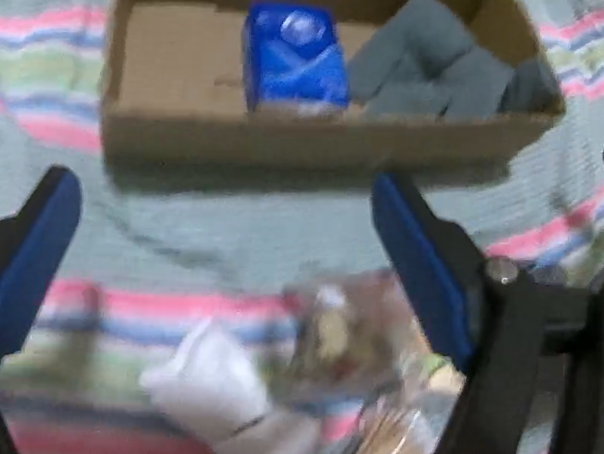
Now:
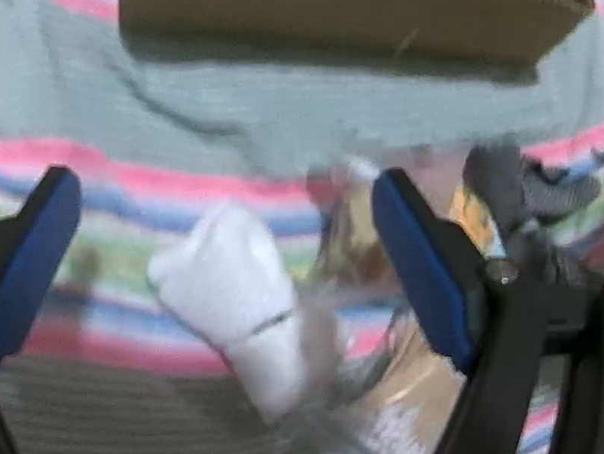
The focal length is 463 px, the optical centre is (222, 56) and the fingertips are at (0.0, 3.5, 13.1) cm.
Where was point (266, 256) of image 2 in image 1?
[244, 369]
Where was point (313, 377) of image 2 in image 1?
out of view
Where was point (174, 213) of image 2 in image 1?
[160, 332]
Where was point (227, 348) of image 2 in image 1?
[213, 445]
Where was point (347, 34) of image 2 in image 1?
[318, 163]
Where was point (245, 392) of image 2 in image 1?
out of view
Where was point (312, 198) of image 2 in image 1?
[285, 315]
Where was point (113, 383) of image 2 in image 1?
out of view
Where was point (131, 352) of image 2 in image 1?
[126, 450]
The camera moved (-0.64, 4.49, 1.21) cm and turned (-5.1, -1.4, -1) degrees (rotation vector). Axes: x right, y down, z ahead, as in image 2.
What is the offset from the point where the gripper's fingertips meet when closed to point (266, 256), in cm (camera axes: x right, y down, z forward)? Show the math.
Match in image 1: (244, 369)
Lens distortion: too large to triangulate
Estimated depth ~ 16.4 cm
Right of the camera ~ 1.7 cm
Down from the camera ~ 7.6 cm
From the fingertips = (right, down, depth) - fingertips = (1.7, 7.6, 16.4) - (0.0, 3.5, 13.1) = (1.7, 4.1, 3.3) cm
Would the fingertips close on that exact spot? no
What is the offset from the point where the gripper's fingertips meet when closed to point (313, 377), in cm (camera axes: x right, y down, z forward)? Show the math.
Match in image 1: out of view, so can't triangulate
Estimated depth ~ 14.1 cm
Right of the camera ~ 3.4 cm
Down from the camera ~ 12.1 cm
From the fingertips = (right, down, depth) - fingertips = (3.4, 12.1, 14.1) - (0.0, 3.5, 13.1) = (3.4, 8.6, 1.0) cm
Would the fingertips close on that exact spot? no
